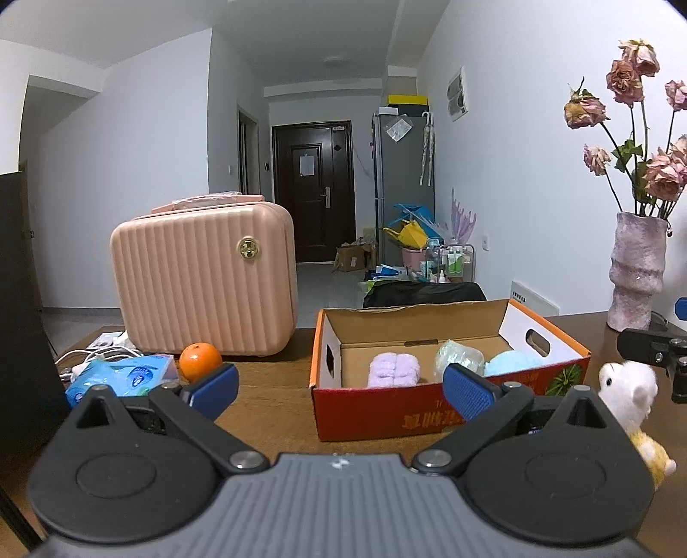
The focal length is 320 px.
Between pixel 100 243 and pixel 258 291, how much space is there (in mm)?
3159

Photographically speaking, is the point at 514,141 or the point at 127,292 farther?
the point at 514,141

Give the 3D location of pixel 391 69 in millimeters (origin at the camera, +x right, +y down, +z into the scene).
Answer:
(567, -2527, 3073)

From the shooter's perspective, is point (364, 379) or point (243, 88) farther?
point (243, 88)

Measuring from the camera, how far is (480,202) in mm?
1807

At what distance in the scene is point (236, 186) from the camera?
3127 mm

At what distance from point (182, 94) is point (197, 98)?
0.561ft

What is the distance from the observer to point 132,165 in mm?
2341

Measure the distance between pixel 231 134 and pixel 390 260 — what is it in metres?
2.053

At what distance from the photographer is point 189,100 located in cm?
220.2

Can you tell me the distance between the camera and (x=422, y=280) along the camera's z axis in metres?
2.446

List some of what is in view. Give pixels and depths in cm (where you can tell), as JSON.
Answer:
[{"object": "lilac plush roll", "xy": [393, 368], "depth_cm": 35.5}, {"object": "clear crinkly bag", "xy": [457, 358]}, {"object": "open cardboard box", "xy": [411, 412], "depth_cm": 29.2}, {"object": "pink ribbed case", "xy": [206, 279], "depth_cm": 43.7}, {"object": "blue tissue pack", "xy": [125, 378], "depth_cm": 31.2}]

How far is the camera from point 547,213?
109.1 centimetres

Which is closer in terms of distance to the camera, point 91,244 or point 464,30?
point 464,30

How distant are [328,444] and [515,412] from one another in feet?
0.880

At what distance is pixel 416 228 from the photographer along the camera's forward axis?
2.581m

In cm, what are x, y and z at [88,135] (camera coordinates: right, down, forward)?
(-260.1, -155.3, 223.5)

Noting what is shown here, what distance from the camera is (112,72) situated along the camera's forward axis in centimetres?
206.1
